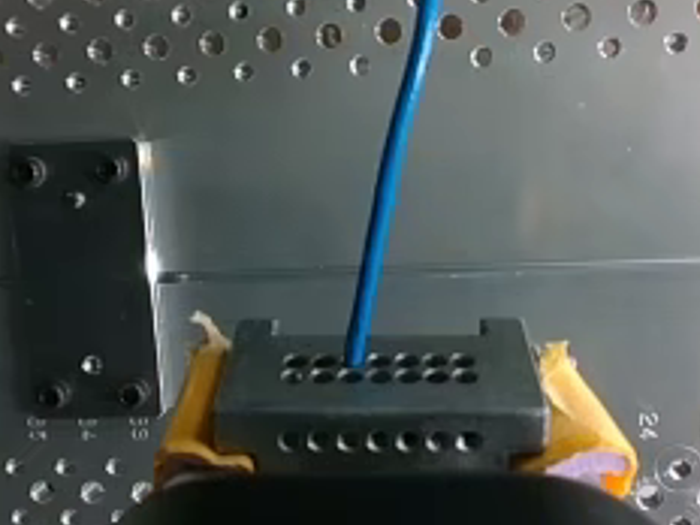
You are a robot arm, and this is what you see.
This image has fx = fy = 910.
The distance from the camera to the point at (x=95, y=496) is 0.345m.
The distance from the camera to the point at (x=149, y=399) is 0.327m.
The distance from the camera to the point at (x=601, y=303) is 0.301m.
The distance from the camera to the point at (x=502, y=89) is 0.294m.
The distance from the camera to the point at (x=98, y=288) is 0.325m.
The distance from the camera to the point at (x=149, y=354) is 0.325m.
